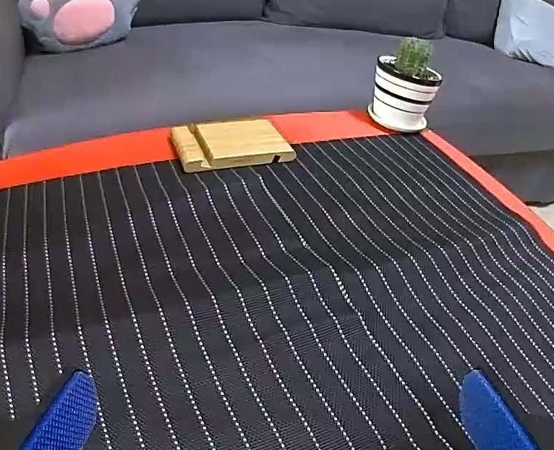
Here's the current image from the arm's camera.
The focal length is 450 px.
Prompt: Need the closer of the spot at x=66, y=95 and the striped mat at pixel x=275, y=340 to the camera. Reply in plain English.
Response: The closer one is the striped mat at pixel x=275, y=340.

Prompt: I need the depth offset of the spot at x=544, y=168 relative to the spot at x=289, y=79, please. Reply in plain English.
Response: Roughly 44.9 centimetres.

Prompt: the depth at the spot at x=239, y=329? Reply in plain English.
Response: It's roughly 31.0 centimetres from the lens.

